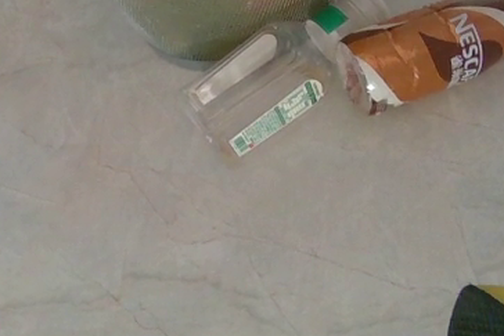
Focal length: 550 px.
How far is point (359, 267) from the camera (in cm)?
34.3
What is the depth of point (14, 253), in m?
0.46
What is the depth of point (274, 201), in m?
0.39
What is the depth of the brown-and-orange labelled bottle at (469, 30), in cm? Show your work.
True size ≈ 4.9 cm
Edges: (458, 0), (484, 71)
Size in the image = √((484 - 458)² + (71 - 0)²) = 76 px
Depth = focal length × true size / size in the image = 550 × 4.9 / 76 = 35.5 cm
